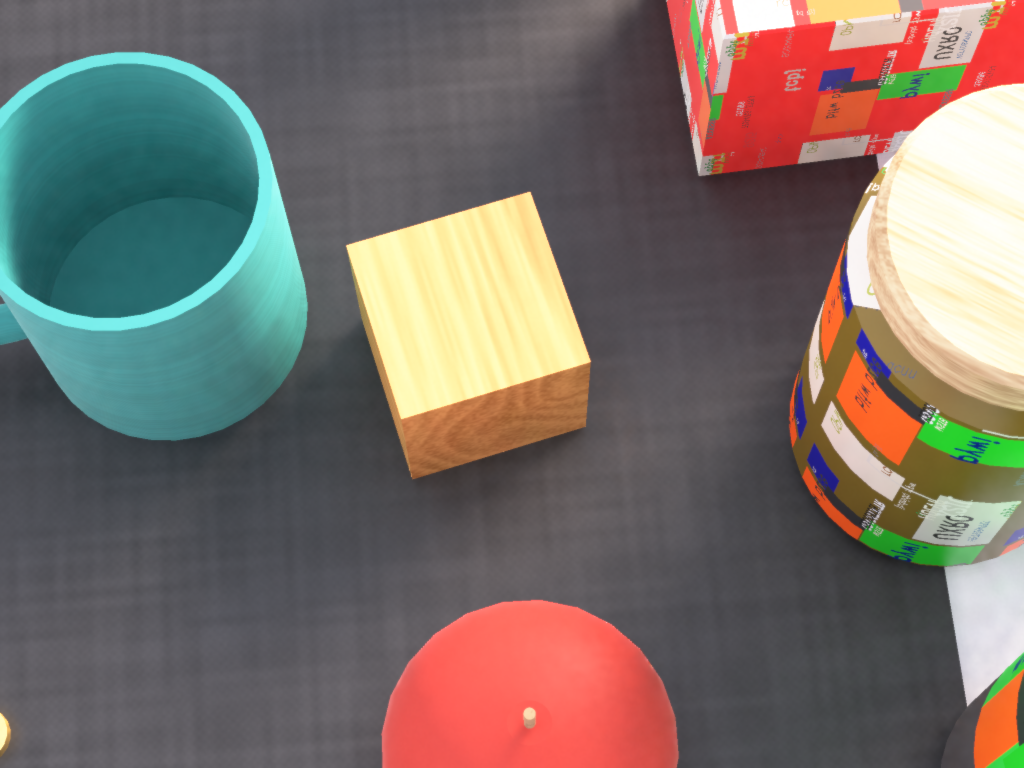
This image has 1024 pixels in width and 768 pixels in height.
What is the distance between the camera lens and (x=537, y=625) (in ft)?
1.437

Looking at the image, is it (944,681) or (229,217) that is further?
(229,217)

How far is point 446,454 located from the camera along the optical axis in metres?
0.498

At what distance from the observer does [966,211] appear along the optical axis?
39.5 cm

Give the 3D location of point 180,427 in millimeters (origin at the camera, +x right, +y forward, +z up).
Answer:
(-84, 503, -11)

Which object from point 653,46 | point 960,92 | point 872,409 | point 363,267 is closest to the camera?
point 872,409

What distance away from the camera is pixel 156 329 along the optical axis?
0.444 m

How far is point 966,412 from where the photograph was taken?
40.0 cm

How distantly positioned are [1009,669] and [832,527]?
3.07 inches

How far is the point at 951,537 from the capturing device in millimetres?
468

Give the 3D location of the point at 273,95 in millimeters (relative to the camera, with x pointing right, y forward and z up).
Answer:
(-66, 546, 79)

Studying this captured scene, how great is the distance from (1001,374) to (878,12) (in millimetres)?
121

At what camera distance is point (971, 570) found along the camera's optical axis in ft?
1.638

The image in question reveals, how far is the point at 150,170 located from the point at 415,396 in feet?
0.343

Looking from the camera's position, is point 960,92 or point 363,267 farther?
point 960,92

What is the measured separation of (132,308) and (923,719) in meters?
0.227

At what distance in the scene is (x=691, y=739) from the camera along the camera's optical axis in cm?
48.4
